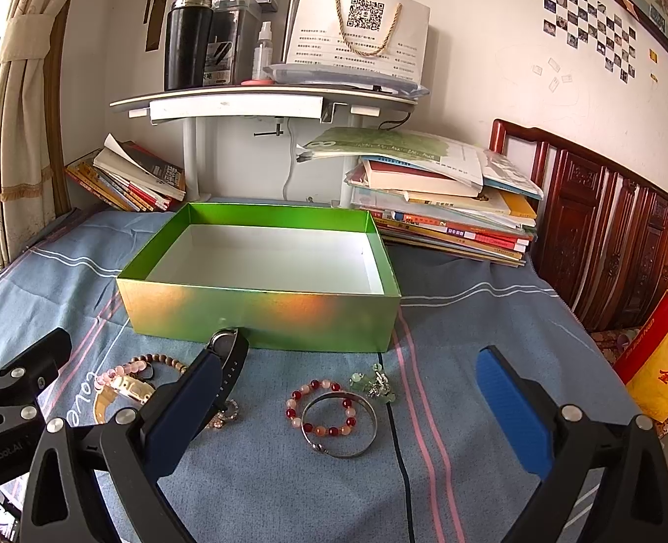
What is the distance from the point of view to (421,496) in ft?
0.56

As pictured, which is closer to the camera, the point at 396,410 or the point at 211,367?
the point at 211,367

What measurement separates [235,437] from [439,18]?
780mm

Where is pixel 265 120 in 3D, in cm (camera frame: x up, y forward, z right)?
(32.6, 59.0, -15.1)

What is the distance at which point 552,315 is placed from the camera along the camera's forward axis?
36.0 centimetres

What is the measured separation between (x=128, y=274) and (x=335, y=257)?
0.29m

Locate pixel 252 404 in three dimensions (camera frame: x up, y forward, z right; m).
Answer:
(-0.114, 0.236, -0.071)

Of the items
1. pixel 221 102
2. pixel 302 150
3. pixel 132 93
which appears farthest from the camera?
pixel 132 93

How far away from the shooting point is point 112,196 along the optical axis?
1.699ft

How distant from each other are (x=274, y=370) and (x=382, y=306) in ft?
0.38

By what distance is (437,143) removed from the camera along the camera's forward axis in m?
0.45

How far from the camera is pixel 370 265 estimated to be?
39.7 cm

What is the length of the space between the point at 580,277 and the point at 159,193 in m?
1.16

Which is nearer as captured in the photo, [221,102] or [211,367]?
[211,367]

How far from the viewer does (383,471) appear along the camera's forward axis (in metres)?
0.19

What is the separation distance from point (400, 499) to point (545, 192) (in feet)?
2.61

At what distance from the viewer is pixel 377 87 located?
335mm

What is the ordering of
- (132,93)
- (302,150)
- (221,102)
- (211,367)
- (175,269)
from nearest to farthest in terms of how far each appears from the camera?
(211,367), (221,102), (175,269), (302,150), (132,93)

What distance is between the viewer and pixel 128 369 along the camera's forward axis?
228mm

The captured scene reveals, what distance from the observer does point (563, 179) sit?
0.60m

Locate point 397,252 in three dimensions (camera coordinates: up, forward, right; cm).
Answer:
(3.0, 46.2, 9.7)

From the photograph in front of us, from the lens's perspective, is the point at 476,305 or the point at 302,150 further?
the point at 302,150

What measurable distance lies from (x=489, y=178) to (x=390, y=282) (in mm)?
225
